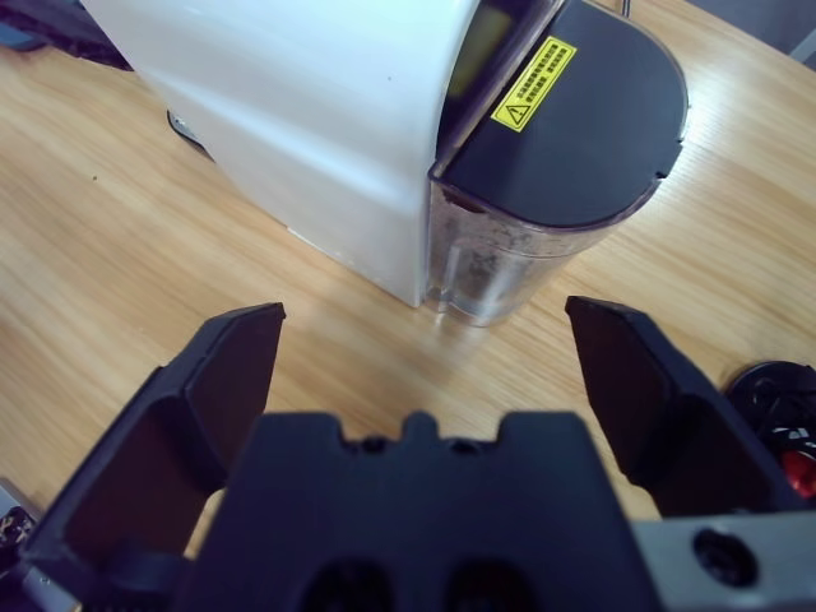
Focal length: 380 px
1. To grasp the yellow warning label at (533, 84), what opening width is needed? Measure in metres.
0.012 metres
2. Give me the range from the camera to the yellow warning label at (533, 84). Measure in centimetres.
14.0 centimetres
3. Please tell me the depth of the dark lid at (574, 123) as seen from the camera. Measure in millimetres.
136 millimetres
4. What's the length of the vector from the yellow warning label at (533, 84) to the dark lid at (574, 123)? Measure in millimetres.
21 millimetres
